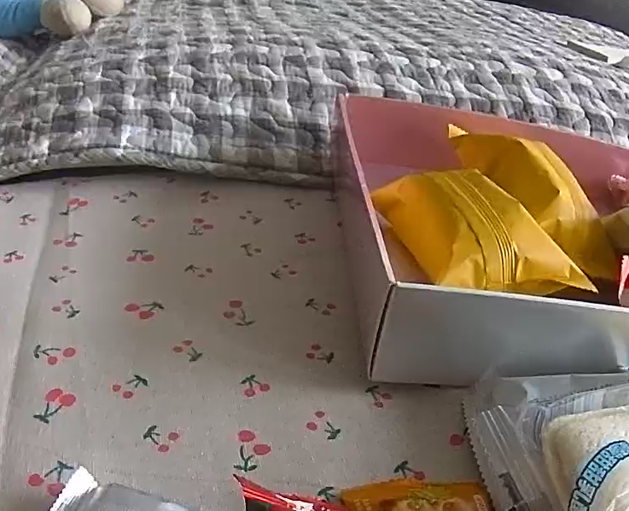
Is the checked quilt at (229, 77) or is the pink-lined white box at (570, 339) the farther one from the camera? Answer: the checked quilt
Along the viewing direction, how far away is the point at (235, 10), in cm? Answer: 62.0 centimetres
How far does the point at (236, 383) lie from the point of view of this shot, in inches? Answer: 9.6 inches
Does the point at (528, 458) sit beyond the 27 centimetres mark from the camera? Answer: no
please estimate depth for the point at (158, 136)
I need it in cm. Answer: 37.5 centimetres
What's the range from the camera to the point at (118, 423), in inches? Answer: 8.6 inches
